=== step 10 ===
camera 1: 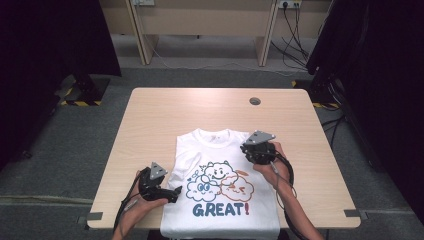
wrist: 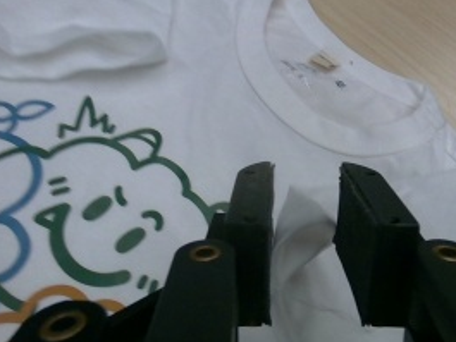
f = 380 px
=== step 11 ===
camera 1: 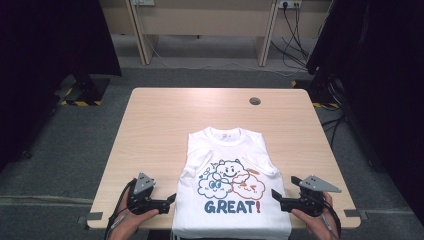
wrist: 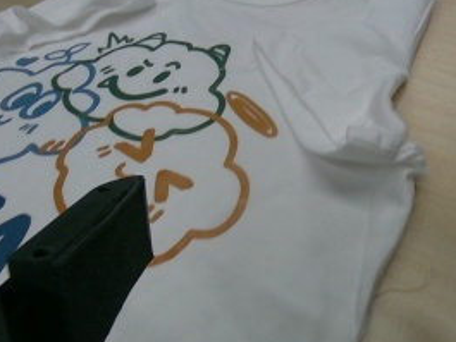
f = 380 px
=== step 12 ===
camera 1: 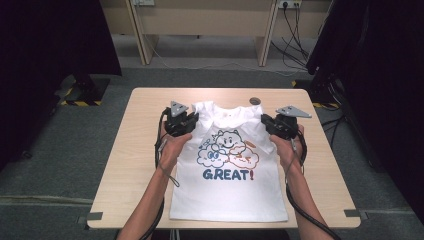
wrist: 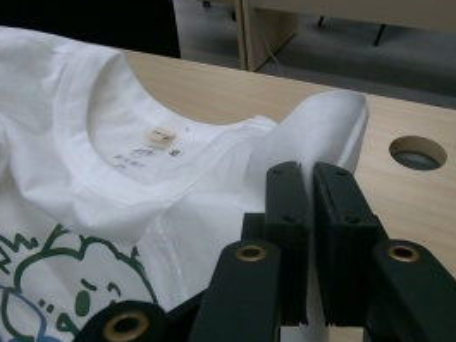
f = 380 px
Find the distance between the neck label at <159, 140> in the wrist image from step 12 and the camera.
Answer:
approx. 22.9cm
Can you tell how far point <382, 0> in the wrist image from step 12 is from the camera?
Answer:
approx. 124.6cm
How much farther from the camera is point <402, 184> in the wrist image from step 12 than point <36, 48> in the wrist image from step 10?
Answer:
7.5cm
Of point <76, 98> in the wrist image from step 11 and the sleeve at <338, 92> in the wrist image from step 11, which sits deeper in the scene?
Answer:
point <76, 98> in the wrist image from step 11
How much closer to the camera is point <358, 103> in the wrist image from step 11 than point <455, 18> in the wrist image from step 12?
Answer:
98.0cm
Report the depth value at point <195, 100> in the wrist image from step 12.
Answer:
approx. 43.4cm
